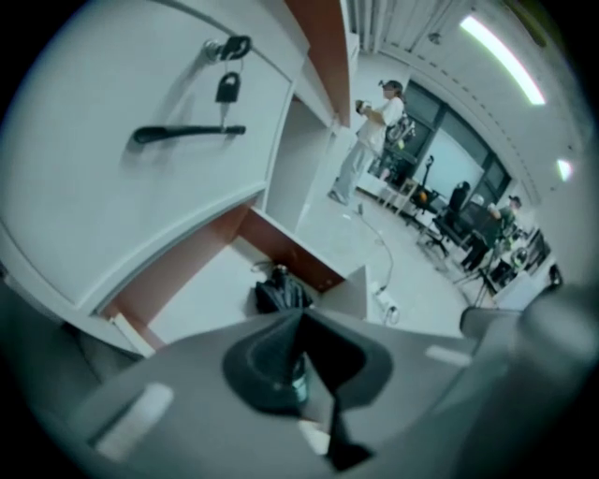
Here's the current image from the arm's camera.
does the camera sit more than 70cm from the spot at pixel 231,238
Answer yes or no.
No.
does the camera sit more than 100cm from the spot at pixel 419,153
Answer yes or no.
Yes.
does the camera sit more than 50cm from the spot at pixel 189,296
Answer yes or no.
No.
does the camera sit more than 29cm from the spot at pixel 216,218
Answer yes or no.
No.
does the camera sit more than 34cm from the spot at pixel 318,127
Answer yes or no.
Yes.
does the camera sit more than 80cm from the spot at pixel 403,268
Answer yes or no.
Yes.
